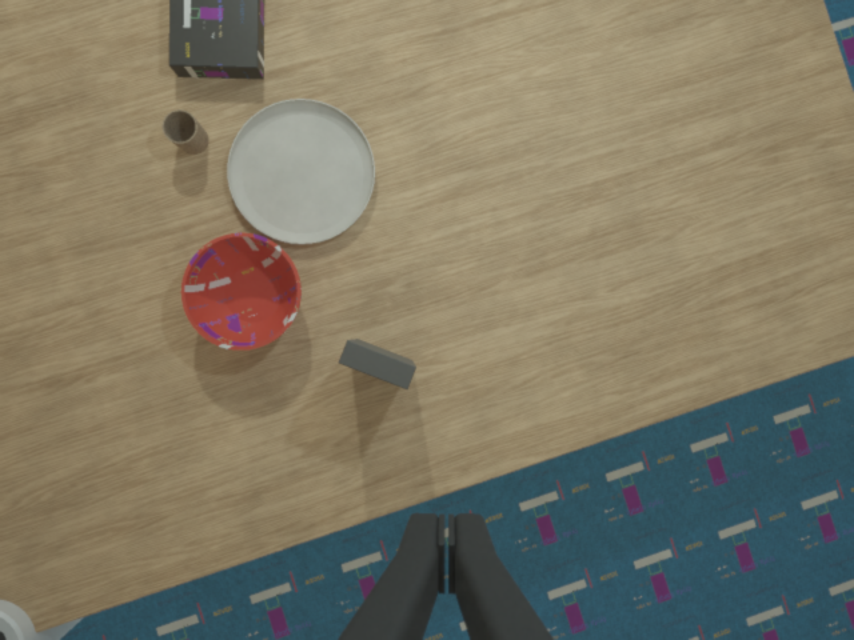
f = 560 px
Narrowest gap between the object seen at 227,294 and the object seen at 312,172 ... 17mm
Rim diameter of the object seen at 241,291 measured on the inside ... 109mm
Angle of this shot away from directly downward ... 3°
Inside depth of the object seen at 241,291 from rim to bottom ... 46mm
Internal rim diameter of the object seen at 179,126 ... 32mm
